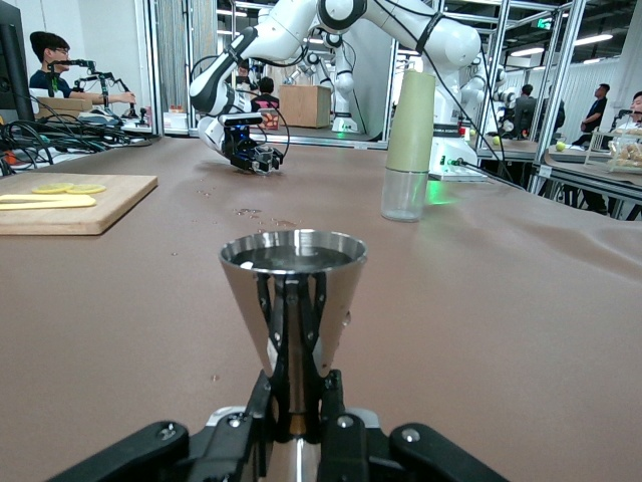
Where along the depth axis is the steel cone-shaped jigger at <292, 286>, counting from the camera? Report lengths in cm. Somewhere near 10.2 cm.
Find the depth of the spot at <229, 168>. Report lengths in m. Somewhere near 1.046 m.
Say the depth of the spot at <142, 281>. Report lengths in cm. 37.4 cm, roughly.
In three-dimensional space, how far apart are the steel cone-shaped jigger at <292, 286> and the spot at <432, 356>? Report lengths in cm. I get 21.8 cm.
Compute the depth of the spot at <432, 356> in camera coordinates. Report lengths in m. It's about 0.288 m away.
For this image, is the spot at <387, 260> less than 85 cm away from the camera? yes
